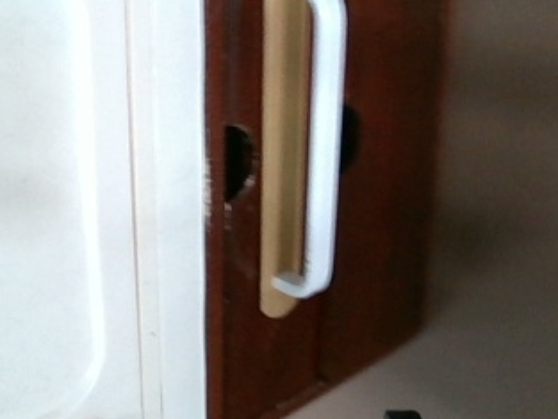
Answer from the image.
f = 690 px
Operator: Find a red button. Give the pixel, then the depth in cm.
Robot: I don't see a red button.
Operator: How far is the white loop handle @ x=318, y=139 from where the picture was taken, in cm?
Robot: 34.5 centimetres
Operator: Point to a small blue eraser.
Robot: The camera can't see the small blue eraser from here.
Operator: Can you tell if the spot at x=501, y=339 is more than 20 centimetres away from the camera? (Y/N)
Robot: Y
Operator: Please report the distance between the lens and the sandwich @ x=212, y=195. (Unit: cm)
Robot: I don't see a sandwich.
